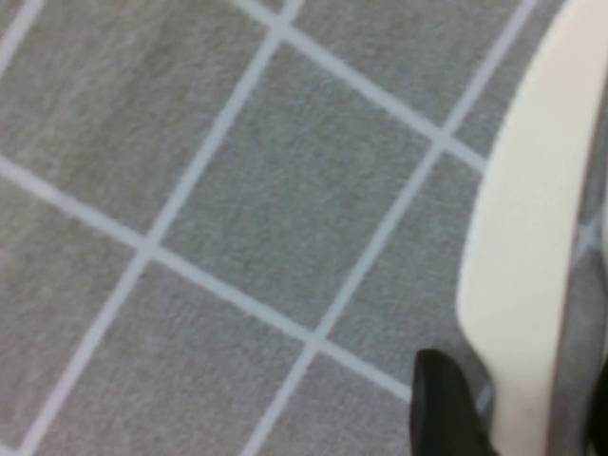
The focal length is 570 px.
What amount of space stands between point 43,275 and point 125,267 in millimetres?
15

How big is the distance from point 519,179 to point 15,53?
0.323 feet

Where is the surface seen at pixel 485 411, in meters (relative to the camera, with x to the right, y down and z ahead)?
(0.040, 0.037, 0.126)

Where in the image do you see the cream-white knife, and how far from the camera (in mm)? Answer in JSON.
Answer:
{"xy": [531, 237], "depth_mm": 119}

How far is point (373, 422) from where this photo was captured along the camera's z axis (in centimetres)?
12.2

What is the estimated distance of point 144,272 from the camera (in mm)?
111

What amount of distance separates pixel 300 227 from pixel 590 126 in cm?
6.1

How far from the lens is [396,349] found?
0.396 ft

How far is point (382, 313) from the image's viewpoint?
11.9cm

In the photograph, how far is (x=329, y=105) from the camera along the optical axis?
0.112 meters

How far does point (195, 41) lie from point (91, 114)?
0.023 metres

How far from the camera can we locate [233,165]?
11.1 cm

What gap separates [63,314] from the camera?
0.110m

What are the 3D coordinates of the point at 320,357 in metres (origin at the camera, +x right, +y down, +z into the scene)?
(0.004, 0.024, 0.119)

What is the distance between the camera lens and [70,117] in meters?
0.106
